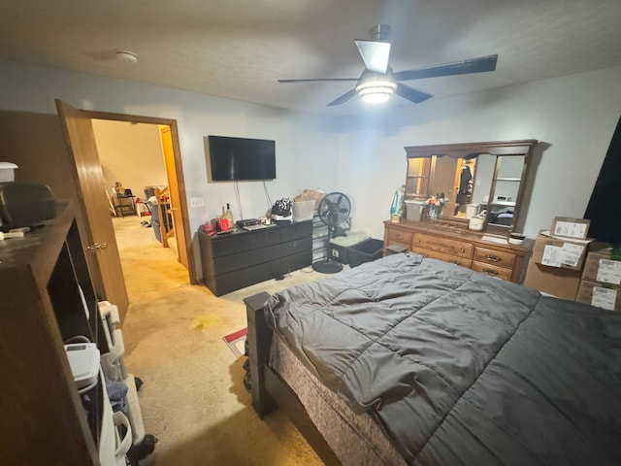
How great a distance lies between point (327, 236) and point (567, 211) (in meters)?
2.68

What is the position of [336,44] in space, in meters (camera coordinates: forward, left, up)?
(1.62, -0.17, 1.22)

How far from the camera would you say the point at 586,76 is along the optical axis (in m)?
2.07

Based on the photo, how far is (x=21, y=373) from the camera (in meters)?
0.44

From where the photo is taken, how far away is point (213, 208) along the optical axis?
3123 mm

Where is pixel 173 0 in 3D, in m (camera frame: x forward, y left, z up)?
(1.20, 0.66, 1.11)

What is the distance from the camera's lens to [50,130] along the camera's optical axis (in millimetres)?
2047

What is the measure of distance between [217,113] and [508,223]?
3390mm

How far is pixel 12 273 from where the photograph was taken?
0.40 metres

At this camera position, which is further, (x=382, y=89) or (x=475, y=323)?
(x=382, y=89)

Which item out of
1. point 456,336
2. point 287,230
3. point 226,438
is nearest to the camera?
point 456,336

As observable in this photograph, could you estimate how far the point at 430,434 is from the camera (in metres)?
0.76

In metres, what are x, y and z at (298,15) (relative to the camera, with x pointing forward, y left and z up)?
(1.32, 0.06, 1.15)

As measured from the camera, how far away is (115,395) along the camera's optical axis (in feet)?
3.39

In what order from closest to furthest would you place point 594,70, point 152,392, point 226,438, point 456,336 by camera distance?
point 456,336 → point 226,438 → point 152,392 → point 594,70

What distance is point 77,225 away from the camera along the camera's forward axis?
109cm

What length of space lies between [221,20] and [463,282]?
2.12 m

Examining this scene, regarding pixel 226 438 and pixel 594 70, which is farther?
pixel 594 70

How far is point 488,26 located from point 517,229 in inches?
79.0

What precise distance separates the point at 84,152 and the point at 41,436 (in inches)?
88.5

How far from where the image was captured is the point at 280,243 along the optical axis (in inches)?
130

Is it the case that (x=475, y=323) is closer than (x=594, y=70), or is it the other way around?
(x=475, y=323)

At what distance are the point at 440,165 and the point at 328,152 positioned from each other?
1738 millimetres
